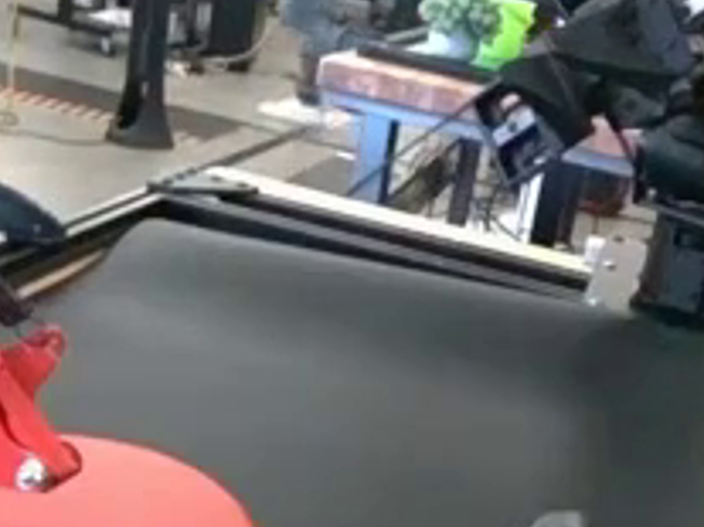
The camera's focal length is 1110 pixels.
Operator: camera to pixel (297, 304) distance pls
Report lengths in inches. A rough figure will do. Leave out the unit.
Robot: 27
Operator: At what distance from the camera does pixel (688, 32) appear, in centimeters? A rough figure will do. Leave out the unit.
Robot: 55
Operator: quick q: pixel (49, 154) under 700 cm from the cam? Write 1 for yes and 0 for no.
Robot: 1
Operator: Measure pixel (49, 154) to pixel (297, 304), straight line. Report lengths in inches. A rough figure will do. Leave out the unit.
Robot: 150
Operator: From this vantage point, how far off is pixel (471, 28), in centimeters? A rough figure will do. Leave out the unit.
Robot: 214
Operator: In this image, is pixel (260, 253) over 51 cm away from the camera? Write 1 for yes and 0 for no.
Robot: 1
